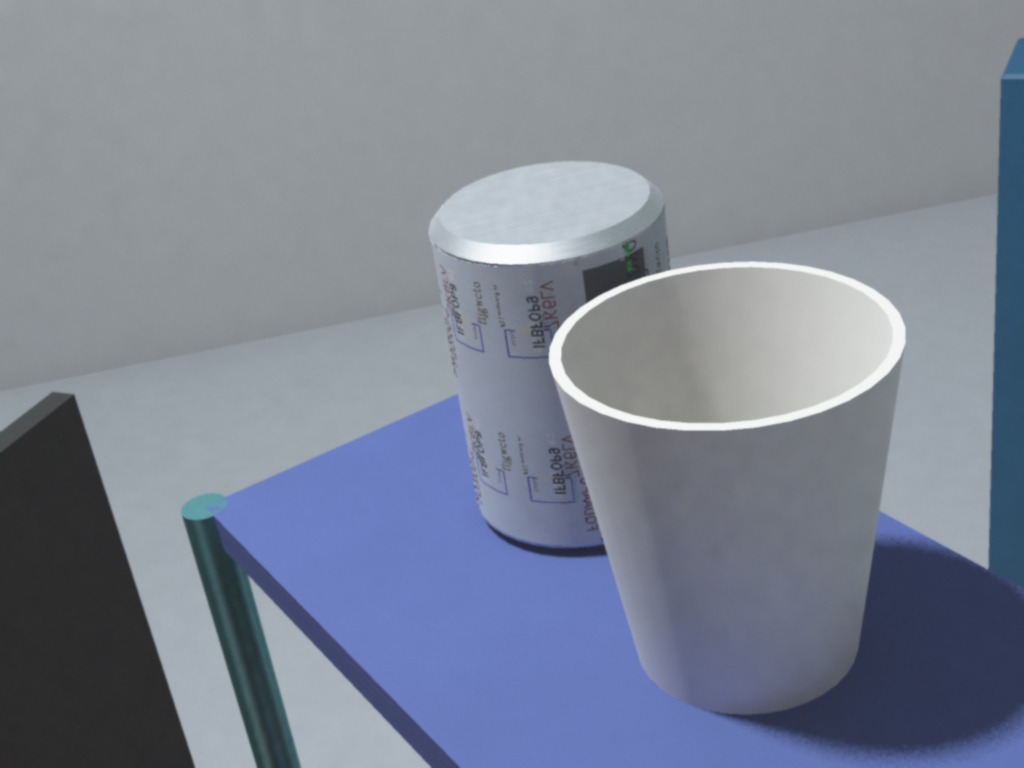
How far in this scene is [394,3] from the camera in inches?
149.59

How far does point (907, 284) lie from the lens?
3925 millimetres

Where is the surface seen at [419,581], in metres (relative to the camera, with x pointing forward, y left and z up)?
(0.477, 0.030, -0.064)

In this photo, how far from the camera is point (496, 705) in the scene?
0.42 metres

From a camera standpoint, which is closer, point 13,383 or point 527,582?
point 527,582

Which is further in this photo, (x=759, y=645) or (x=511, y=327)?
(x=511, y=327)

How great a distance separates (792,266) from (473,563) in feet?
0.48

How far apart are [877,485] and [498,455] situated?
0.13 meters

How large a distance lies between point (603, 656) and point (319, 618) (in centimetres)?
9.5

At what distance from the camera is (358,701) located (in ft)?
9.02

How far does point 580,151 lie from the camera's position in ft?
13.36

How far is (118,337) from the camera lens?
4098mm

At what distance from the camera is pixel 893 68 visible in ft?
13.50

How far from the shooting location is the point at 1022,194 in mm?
1586

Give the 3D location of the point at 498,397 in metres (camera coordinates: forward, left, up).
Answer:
(0.455, 0.004, -0.004)

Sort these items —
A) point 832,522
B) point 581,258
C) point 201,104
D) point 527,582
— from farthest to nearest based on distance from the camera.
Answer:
point 201,104 → point 527,582 → point 581,258 → point 832,522

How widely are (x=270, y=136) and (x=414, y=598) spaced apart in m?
3.57

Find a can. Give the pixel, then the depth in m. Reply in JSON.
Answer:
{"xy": [512, 315], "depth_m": 0.436}
